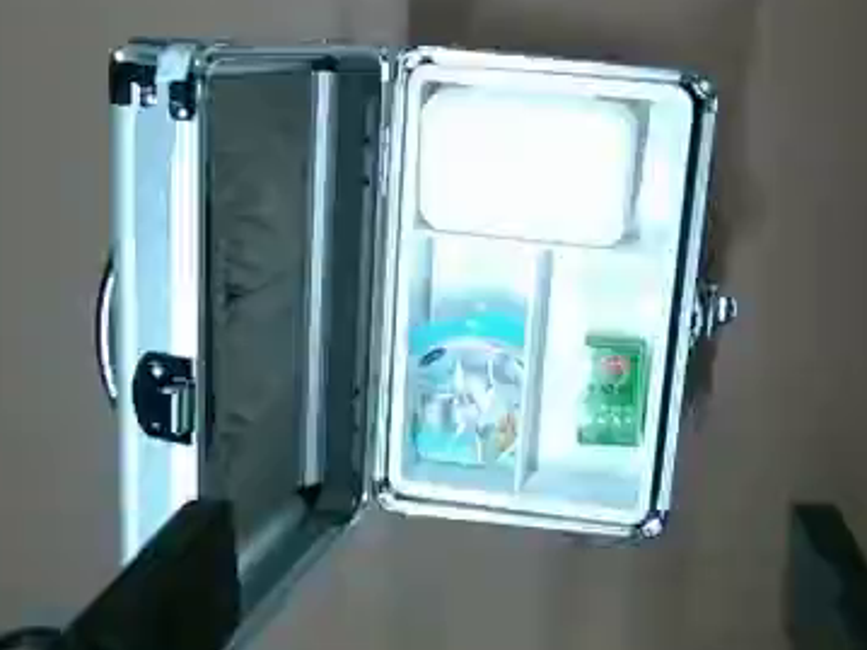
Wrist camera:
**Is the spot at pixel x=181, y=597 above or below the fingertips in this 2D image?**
below

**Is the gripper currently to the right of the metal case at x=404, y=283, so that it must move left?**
yes

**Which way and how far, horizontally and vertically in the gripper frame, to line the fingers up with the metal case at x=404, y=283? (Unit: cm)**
left 8.5 centimeters; down 3.1 centimeters

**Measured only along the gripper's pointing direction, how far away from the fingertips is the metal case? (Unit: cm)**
34.5 centimeters

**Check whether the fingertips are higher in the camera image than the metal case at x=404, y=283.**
no

